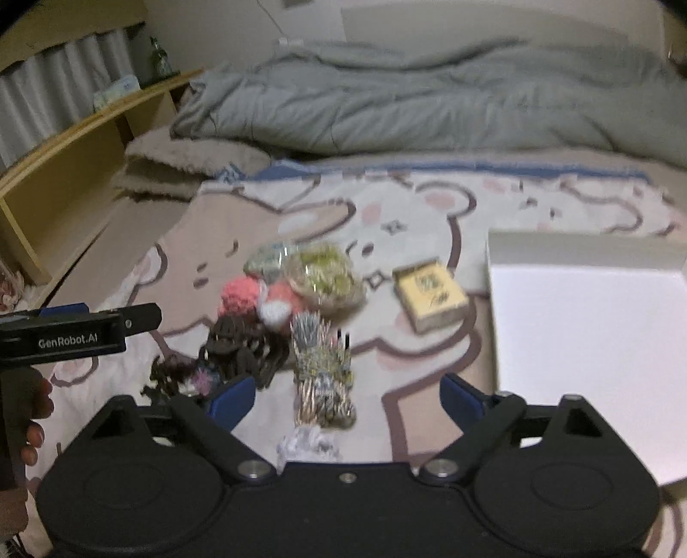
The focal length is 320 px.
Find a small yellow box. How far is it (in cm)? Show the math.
Pixel: (433, 299)
Edges: (403, 306), (455, 280)
Size in the image = √((455 - 403)² + (306 - 280)²) = 58 px
Real size ≈ 5.8 cm
Depth = focal length × real size / size in the image = 320 × 5.8 / 58 = 32.0 cm
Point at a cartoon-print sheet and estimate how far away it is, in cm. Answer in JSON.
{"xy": [390, 219], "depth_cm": 43.9}
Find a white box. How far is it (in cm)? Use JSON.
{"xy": [590, 312], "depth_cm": 26.1}
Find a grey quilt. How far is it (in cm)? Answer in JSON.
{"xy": [320, 97], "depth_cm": 65.2}
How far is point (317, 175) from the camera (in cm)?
57.0
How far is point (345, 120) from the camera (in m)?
0.646
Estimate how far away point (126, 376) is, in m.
0.314
